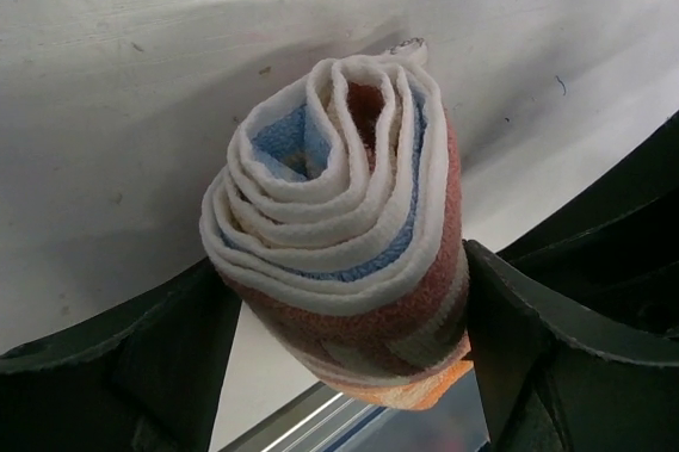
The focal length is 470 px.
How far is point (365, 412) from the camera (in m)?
0.311
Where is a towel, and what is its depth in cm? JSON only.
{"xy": [329, 224], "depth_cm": 9.3}
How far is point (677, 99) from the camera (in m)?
0.424
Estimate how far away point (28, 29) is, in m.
0.087
